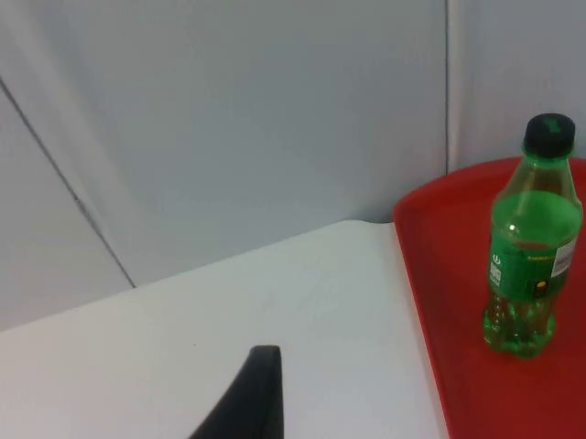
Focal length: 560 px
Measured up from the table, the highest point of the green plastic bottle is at 10 in.
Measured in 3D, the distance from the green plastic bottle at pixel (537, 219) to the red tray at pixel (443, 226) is 10 in.
